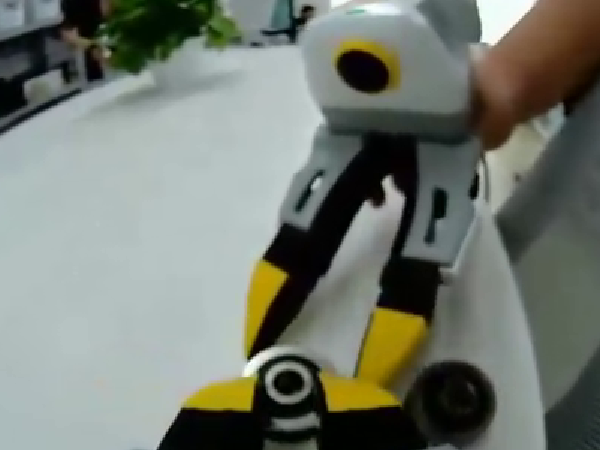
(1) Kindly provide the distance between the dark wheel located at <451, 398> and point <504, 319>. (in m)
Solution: 0.084 metres
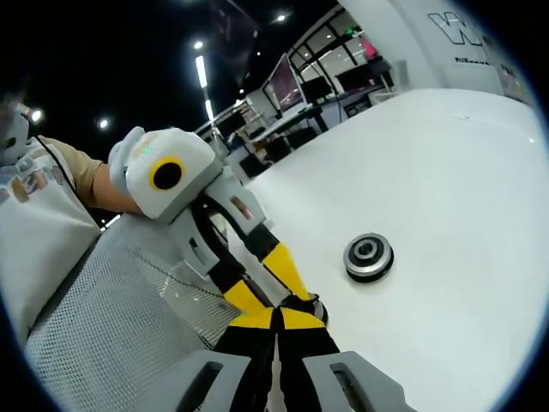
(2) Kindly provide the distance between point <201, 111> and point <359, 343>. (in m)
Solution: 4.494 metres
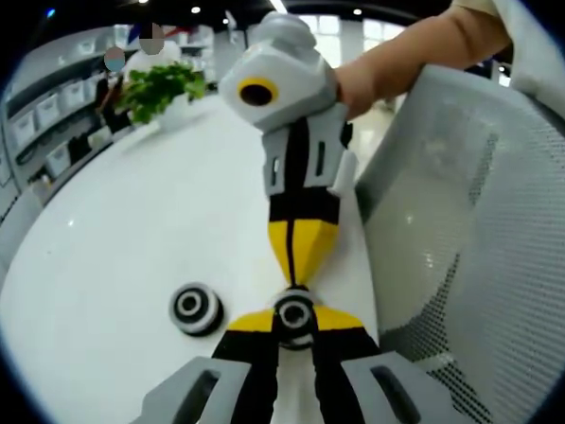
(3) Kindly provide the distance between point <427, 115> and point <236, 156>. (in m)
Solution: 0.312 metres
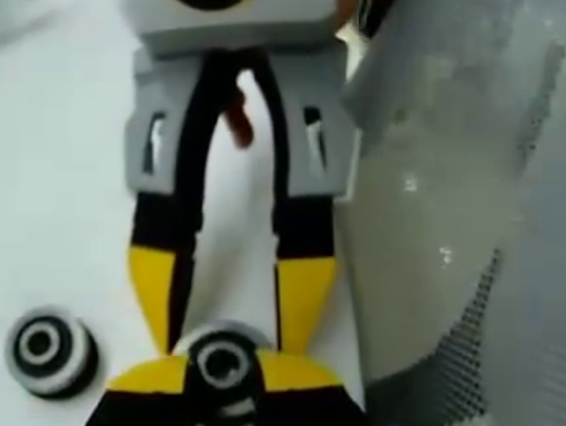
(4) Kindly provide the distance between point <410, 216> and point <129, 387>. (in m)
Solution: 0.182 metres
